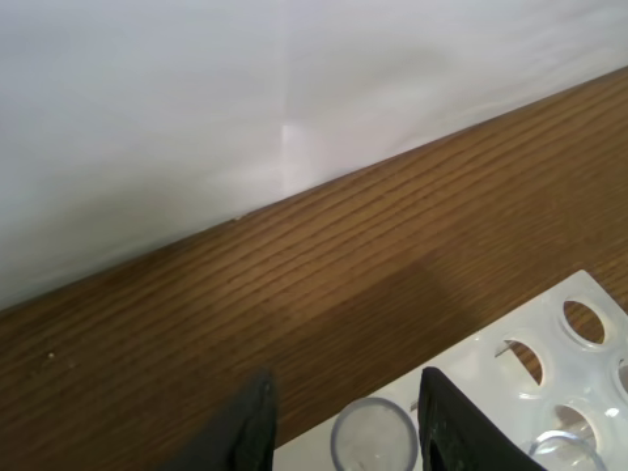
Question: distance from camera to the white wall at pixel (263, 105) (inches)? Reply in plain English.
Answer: Looking through the camera, the white wall at pixel (263, 105) is about 8.5 in away.

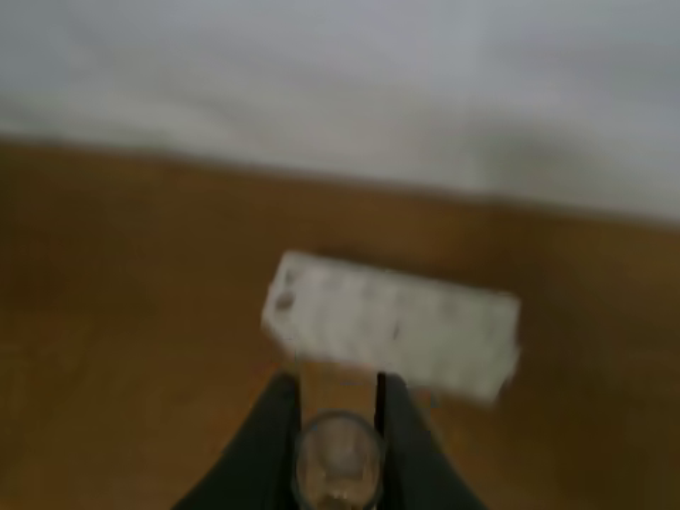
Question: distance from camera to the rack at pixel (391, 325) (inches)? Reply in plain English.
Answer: Looking through the camera, the rack at pixel (391, 325) is about 13.4 in away.

